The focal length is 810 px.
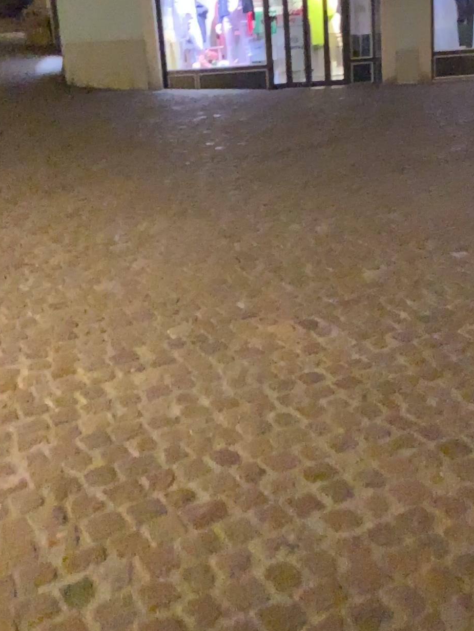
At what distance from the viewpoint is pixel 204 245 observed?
4.29 metres

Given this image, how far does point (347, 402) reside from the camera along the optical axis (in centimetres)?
275

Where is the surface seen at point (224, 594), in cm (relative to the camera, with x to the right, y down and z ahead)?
(-3, 65, 192)

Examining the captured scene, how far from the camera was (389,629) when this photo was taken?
1794 mm

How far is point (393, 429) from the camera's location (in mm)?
2570

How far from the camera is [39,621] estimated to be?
188cm

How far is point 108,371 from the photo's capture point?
3011mm

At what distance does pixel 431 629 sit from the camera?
179cm

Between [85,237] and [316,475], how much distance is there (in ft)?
8.18

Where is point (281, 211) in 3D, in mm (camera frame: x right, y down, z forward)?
(266, -627, 4837)

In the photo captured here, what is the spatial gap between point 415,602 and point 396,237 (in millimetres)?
2722

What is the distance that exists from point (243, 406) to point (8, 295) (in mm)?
1471

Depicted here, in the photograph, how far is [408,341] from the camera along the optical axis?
3.17 meters

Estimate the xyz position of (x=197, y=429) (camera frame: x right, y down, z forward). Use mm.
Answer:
(-126, 363, 2627)

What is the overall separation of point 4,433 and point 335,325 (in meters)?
1.37

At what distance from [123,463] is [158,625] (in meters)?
0.68

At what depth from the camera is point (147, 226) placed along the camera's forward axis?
15.1ft
